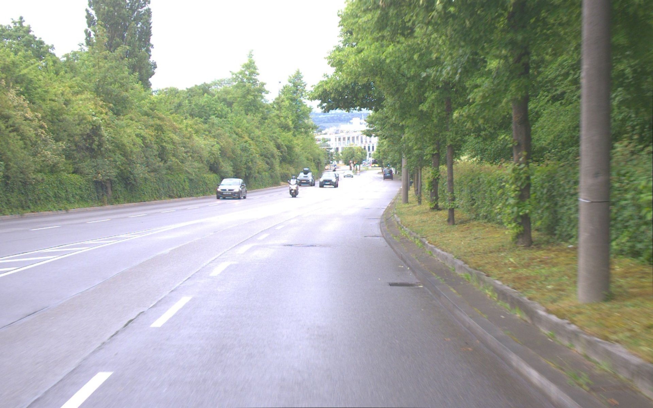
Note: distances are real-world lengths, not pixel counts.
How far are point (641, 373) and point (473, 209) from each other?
76.7 feet

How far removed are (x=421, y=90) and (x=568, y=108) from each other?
764 centimetres

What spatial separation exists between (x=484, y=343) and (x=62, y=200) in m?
38.6

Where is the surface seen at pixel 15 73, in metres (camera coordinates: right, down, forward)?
(-13.06, -5.32, 49.22)

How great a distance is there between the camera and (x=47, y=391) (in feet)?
27.4

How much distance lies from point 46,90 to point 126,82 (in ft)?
54.1

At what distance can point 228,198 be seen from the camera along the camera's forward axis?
7642cm

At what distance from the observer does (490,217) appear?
87.4 feet

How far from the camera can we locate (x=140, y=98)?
66.7 metres

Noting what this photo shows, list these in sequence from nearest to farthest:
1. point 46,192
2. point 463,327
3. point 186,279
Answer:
point 463,327 < point 186,279 < point 46,192

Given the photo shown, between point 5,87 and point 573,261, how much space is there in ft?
113

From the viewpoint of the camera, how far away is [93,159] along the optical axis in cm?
5452

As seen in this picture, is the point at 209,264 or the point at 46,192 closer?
the point at 209,264

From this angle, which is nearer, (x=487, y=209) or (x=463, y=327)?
(x=463, y=327)

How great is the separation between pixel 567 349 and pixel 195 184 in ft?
222

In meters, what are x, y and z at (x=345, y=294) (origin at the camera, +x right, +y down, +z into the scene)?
(0.29, 1.27, 15.65)

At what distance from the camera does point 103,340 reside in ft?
35.9

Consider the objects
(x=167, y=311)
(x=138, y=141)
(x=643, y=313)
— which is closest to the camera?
(x=643, y=313)

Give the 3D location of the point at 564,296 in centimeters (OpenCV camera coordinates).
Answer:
(243, 97, 1178)

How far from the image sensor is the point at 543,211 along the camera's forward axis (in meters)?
20.4

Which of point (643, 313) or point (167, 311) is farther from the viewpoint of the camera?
point (167, 311)

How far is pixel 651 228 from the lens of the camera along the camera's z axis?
13.1 m

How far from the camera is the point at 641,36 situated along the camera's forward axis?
53.3 feet
